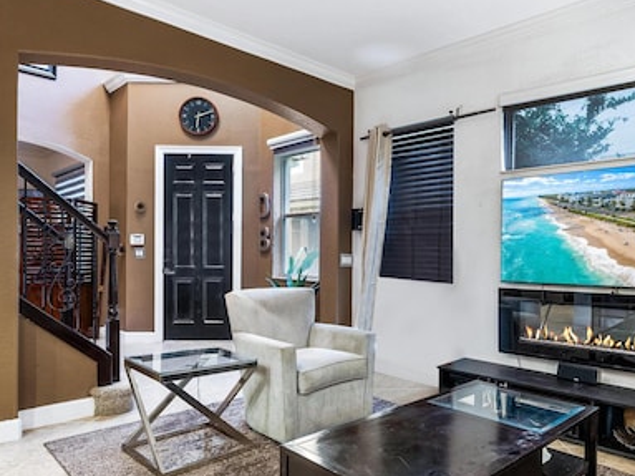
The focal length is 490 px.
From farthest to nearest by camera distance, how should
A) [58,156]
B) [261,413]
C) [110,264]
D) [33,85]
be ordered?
[58,156] > [33,85] > [110,264] > [261,413]

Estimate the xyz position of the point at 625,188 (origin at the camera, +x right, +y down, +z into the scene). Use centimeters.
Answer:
(192, -31, 281)

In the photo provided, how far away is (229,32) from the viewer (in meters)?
3.93

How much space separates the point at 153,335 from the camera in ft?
20.9

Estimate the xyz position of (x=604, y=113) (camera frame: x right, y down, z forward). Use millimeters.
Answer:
(1872, -813, 2985)

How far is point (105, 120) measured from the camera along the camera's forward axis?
6.99m

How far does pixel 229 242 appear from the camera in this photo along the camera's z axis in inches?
251

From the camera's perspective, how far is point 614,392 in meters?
2.66

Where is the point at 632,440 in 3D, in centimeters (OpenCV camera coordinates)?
(174, 112, 244)

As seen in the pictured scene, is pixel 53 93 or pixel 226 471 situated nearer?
pixel 226 471

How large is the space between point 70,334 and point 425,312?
8.66 feet

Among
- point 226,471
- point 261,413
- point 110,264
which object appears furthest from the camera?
point 110,264

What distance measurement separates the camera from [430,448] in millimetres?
1772

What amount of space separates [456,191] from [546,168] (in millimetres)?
764

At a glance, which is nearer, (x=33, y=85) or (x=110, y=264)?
(x=110, y=264)

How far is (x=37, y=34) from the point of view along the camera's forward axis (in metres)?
3.25

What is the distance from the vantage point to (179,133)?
6579 millimetres

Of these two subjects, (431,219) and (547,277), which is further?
(431,219)

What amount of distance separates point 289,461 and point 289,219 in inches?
182

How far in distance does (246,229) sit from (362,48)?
299 cm

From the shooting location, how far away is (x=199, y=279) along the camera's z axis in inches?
252

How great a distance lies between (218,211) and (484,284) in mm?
3856

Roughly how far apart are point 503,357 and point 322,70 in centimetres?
296
